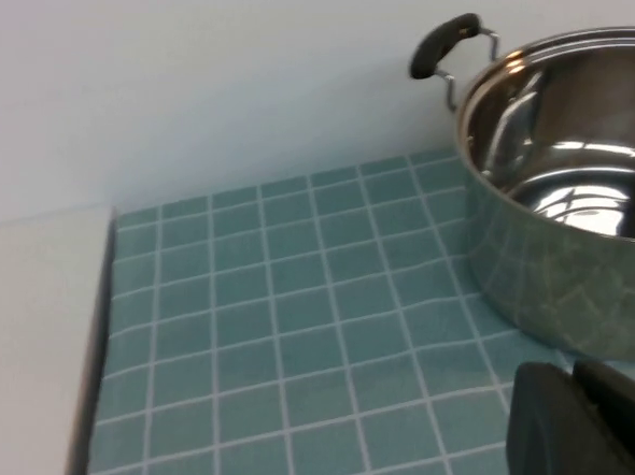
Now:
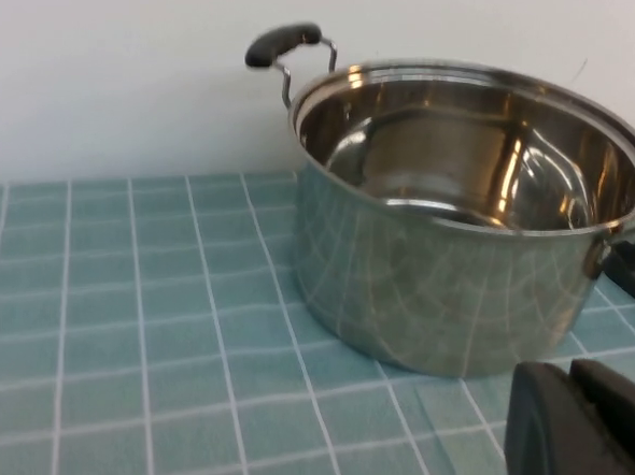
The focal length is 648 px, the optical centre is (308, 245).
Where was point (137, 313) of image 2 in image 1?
[332, 314]
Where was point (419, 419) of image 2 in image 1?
hidden
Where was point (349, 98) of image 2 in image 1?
[511, 82]
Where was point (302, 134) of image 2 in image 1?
[468, 136]
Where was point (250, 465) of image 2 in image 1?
[450, 457]
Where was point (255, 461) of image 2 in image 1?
[454, 452]
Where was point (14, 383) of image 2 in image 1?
[246, 386]
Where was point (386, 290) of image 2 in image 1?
[564, 294]
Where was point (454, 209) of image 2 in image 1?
[630, 171]
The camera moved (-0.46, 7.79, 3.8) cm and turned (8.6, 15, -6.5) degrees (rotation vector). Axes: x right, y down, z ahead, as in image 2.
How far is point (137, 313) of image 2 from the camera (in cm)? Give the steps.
Same point in image 1: (332, 314)
Lens distortion: small
Without the rotation = (332, 314) rotated by (-8.6, -15, 6.5) degrees = (144, 411)
Shift in y = 411 - 313 = 98 px
Pixels from centre = 411 - 245 = 166 px
Depth = (focal length * move down - pixels from centre * move ahead) / shift = (648 * 7.79 - 166 * 3.8) / 98 = (5047.92 - 630.8) / 98 = 4417.12 / 98 = 45.1 cm
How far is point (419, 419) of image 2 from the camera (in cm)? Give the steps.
Same point in image 1: hidden, so can't triangulate
Depth ~ 39.9 cm
